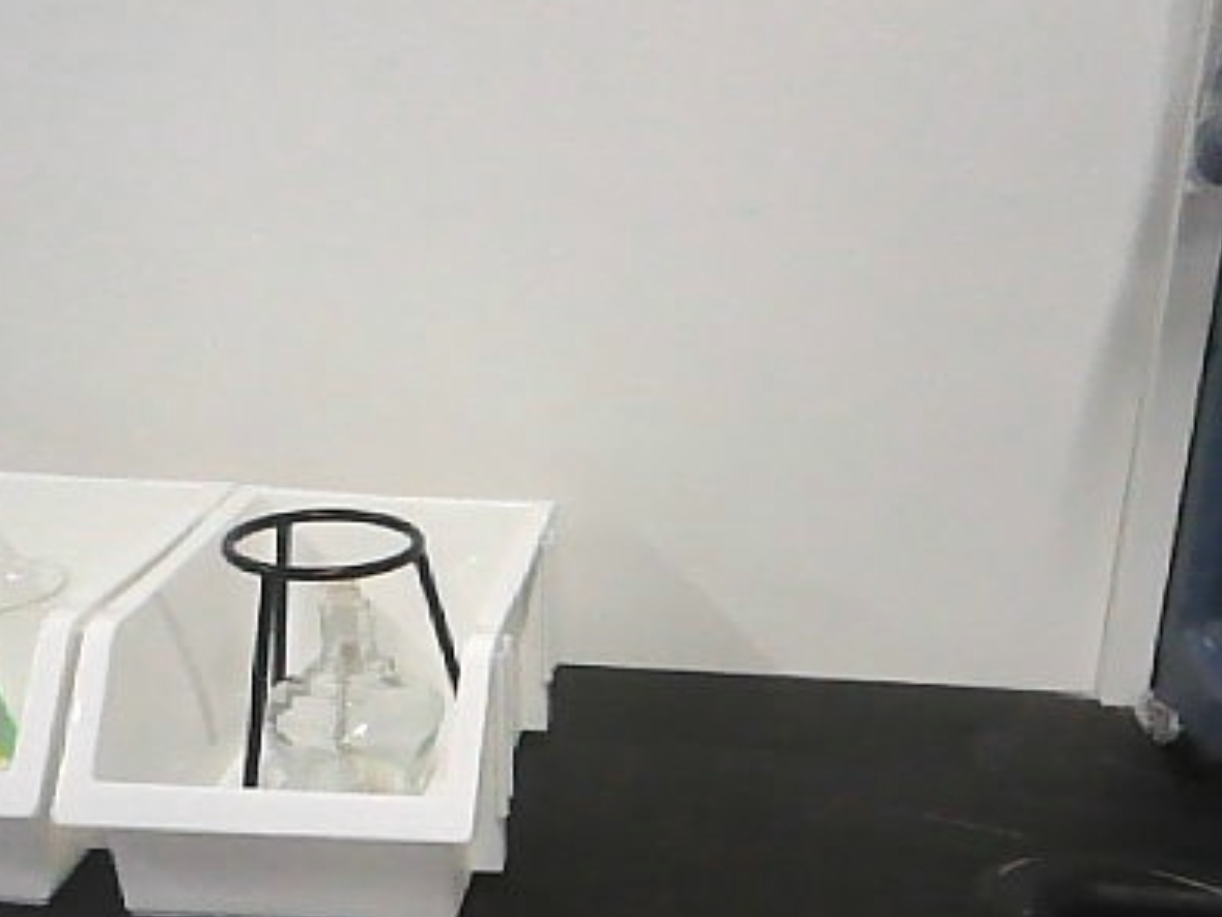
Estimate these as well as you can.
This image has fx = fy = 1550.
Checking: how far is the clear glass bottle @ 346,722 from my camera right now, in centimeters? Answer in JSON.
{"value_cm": 64.3}
